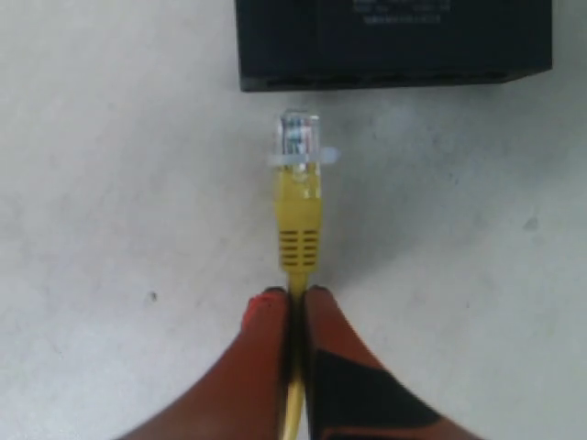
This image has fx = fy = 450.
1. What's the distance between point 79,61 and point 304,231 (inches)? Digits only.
3.0
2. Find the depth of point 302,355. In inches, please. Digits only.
4.1
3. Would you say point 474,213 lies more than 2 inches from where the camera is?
Yes.
